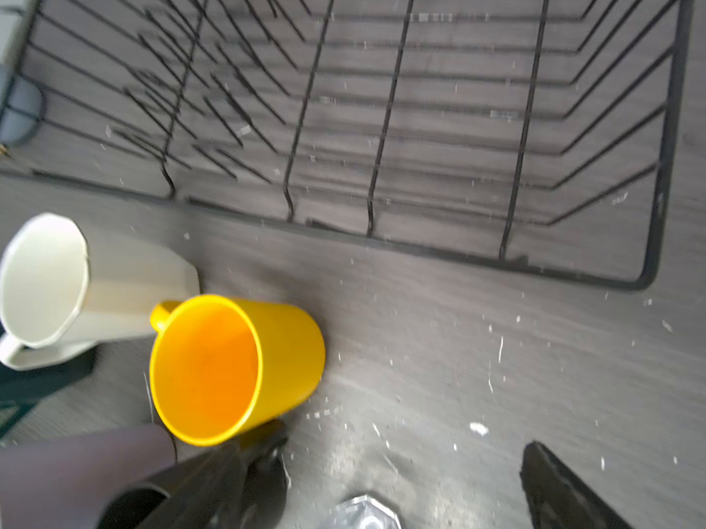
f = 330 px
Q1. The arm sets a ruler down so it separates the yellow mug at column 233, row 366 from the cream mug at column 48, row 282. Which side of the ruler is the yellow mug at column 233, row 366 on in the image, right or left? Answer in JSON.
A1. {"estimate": "right"}

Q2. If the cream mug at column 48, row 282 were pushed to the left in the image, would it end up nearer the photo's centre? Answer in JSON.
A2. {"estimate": "no"}

